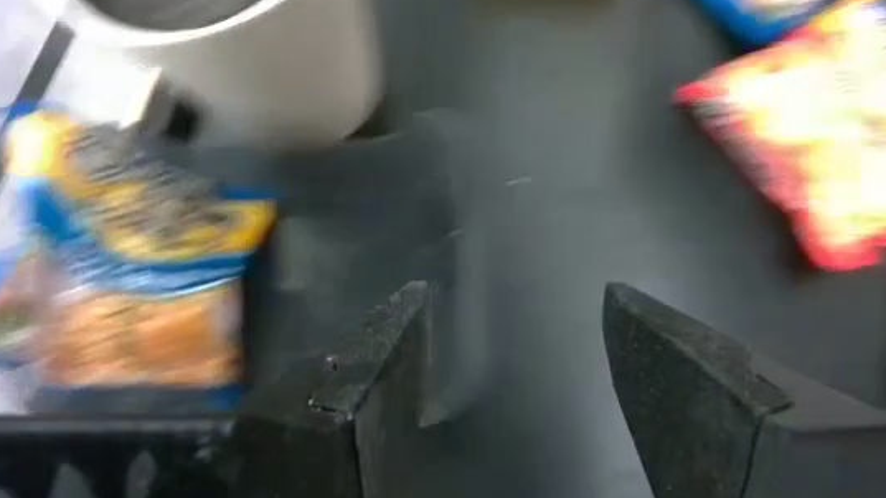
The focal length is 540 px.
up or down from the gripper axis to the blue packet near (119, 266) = down
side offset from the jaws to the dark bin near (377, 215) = left: 7 cm
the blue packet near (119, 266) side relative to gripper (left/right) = left
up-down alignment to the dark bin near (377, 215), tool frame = down: 5 cm
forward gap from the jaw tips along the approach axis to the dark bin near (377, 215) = 20 cm
